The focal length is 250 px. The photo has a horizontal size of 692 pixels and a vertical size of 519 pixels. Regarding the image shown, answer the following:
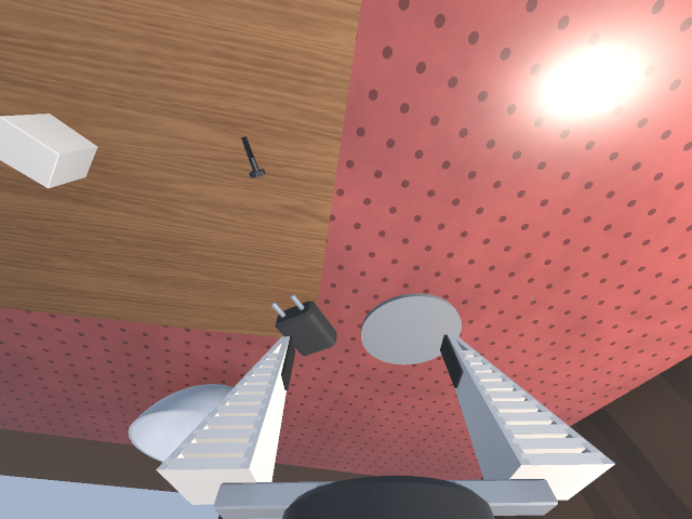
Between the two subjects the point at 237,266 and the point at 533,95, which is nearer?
the point at 533,95

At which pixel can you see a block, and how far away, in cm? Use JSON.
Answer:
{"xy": [44, 148], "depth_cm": 13.1}

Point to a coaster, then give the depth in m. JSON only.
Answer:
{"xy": [409, 328], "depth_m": 0.237}

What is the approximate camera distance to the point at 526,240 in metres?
0.19

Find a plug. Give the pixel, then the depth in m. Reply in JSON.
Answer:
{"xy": [305, 327], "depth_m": 0.212}

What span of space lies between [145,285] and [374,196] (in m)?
0.20

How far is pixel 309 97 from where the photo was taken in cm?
14.1

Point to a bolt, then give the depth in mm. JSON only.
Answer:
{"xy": [252, 160], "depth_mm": 152}

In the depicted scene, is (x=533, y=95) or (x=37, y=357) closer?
(x=533, y=95)

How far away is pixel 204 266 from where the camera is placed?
20.2 cm

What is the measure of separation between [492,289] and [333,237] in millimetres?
145

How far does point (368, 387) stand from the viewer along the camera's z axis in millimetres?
297

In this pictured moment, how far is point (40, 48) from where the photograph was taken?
5.06 inches

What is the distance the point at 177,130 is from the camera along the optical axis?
149 mm

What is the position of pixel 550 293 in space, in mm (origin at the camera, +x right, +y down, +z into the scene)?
(180, 30, 220)

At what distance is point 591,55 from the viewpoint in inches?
5.18

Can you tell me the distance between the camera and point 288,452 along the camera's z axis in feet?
1.29

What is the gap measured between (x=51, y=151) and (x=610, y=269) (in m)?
0.39

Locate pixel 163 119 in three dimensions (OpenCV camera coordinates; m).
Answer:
(-0.106, -0.082, 0.146)

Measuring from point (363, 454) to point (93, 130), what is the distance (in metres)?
0.49

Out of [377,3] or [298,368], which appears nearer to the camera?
[377,3]
